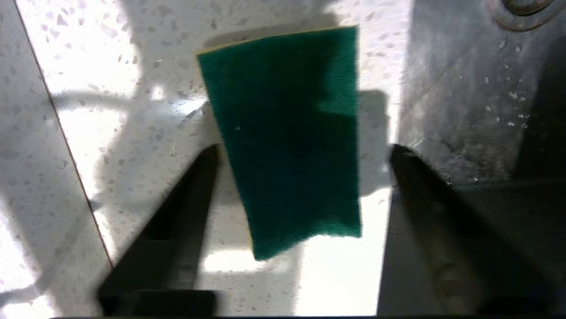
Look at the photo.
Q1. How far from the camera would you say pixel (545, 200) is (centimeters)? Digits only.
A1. 38.9

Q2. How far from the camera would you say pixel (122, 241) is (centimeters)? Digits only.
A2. 14.5

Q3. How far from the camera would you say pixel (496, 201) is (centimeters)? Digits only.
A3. 39.1

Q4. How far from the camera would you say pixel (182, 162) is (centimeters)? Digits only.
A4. 13.4

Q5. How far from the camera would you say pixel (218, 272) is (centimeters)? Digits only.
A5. 16.3

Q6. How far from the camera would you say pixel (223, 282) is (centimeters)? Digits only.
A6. 16.6

